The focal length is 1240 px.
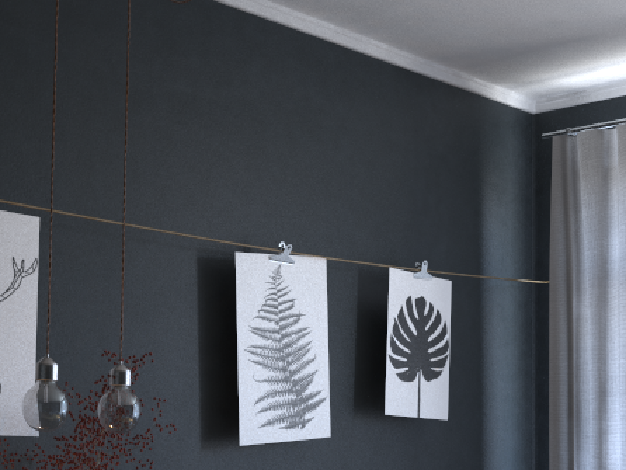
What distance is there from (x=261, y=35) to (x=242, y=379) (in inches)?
50.0

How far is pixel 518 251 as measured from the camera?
5.70 meters

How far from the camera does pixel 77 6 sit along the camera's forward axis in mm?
3966

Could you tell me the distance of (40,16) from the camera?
3849 millimetres

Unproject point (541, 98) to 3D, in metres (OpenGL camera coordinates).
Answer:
(1.04, 0.61, -5.85)

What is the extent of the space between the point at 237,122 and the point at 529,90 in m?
1.78

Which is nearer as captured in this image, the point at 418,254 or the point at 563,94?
the point at 418,254

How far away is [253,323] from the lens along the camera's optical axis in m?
4.26

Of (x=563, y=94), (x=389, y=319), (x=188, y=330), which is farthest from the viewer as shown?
(x=563, y=94)

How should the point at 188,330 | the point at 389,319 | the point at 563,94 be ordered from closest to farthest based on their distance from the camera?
the point at 188,330
the point at 389,319
the point at 563,94

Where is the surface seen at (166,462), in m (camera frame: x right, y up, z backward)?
(-0.48, -0.75, -4.02)

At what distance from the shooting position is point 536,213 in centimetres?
581

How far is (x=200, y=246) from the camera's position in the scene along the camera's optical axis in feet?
13.9

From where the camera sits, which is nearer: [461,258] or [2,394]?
[2,394]

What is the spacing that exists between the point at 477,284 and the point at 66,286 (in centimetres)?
220

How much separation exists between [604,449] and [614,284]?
2.29ft

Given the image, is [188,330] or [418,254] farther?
[418,254]

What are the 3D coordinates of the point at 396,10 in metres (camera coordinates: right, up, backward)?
(0.30, 0.82, -4.69)

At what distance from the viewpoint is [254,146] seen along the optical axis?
4.50 m

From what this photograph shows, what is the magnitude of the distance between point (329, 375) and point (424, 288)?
0.58 m

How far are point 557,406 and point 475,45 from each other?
1572mm

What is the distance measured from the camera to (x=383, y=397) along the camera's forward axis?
16.0 feet

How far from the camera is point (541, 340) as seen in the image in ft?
18.7
